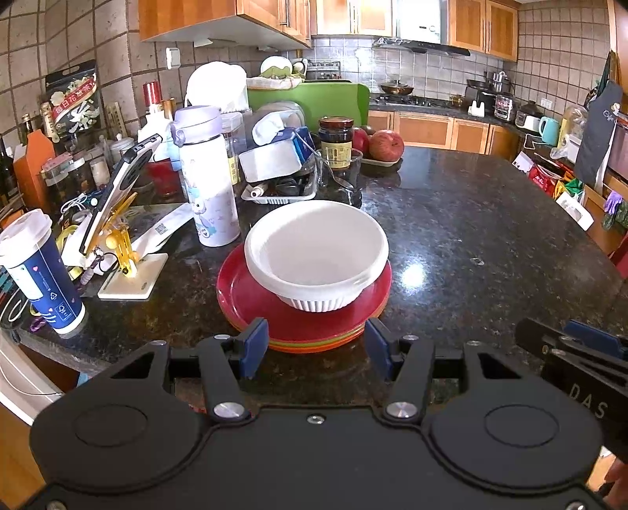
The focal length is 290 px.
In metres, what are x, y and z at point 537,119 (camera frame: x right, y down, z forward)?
(1.887, -1.167, 1.794)

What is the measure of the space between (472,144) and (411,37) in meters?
1.263

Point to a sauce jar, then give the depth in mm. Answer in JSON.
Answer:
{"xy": [336, 141], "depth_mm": 512}

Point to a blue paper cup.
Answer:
(39,270)

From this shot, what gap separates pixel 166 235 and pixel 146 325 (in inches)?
6.23

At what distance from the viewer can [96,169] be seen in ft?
1.982

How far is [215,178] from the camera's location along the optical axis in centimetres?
35.9

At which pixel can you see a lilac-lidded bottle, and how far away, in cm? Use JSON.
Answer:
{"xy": [206, 181], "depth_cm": 35.6}

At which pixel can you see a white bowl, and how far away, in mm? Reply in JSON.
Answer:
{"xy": [316, 251], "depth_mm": 300}

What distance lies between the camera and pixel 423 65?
2.596m

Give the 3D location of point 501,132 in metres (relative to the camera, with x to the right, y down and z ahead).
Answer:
(1.866, -1.249, 2.375)

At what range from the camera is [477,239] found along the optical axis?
41.4 centimetres

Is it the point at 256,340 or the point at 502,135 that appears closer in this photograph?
the point at 256,340

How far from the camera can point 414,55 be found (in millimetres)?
2538

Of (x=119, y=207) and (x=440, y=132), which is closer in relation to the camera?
(x=119, y=207)

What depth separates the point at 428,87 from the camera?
275.4 centimetres

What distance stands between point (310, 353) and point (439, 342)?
13.0cm

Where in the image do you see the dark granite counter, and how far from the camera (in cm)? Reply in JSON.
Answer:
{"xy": [471, 220], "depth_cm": 45.9}

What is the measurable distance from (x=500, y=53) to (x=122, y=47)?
3.294m

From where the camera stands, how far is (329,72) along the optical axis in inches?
104.17

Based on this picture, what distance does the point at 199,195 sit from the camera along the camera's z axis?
365 millimetres
